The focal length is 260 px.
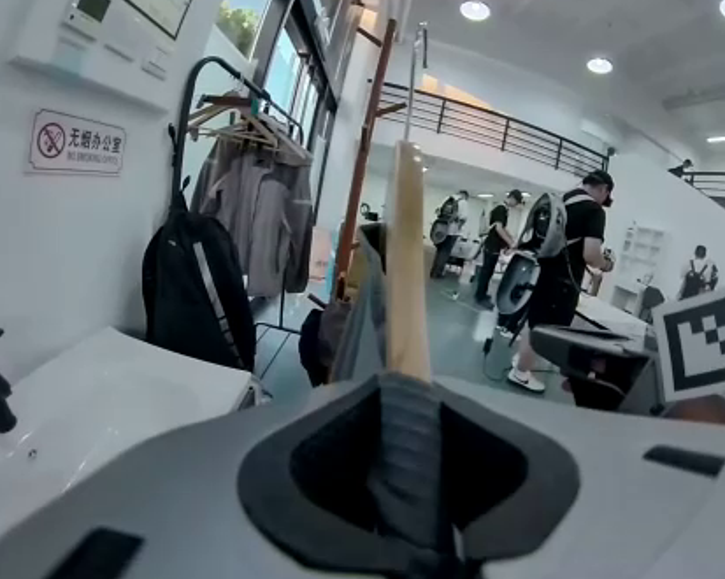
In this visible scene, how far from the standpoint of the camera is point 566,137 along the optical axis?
430.0 cm

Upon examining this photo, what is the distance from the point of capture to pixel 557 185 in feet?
15.452

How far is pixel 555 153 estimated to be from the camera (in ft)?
14.756

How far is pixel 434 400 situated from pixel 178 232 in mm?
728

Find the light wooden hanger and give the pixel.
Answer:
(408,253)

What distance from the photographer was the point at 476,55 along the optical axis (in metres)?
3.975

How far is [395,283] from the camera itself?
0.104 metres

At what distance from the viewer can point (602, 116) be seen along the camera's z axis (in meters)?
4.054

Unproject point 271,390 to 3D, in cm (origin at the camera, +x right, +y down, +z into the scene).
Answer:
(-48.6, 53.9, 138.0)

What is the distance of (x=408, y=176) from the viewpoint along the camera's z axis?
10.8cm

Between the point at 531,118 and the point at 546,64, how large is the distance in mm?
1281

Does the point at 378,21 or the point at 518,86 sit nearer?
the point at 378,21

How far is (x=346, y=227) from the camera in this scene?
748mm

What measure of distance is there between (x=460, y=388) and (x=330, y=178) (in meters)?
4.375

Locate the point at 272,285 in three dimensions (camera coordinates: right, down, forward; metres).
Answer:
(-0.454, -0.017, 1.337)

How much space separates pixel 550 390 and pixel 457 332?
3.610 ft

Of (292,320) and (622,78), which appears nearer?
(292,320)

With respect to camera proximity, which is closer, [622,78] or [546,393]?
[546,393]
